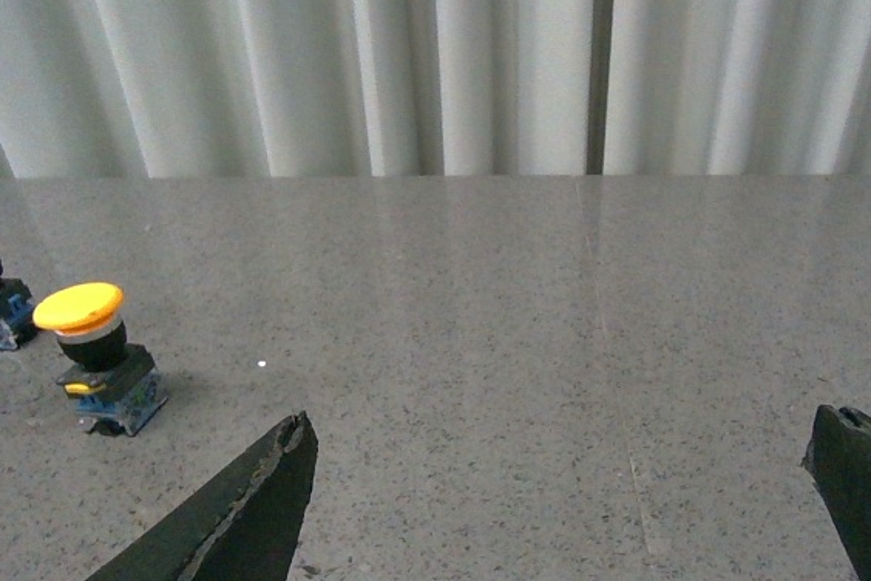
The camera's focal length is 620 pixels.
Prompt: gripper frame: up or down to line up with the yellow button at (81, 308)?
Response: down

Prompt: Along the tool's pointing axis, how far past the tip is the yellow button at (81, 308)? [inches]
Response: about 7.1 inches

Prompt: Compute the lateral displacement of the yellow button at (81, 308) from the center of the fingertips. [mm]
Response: 213 millimetres to the left

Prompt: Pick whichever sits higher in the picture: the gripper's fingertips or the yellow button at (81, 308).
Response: the yellow button at (81, 308)

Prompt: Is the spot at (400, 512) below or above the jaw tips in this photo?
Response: below

